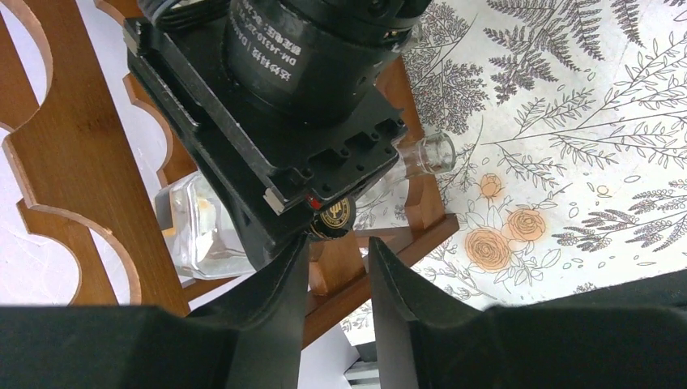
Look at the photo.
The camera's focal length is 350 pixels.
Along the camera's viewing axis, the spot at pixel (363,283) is 23 centimetres out.
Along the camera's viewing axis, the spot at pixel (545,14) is 22 centimetres out.
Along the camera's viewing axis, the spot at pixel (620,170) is 22 centimetres out.
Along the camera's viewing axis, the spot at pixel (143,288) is 14 centimetres out.
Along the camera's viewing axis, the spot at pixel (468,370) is 5 centimetres out.
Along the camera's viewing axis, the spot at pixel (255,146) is 11 centimetres out.
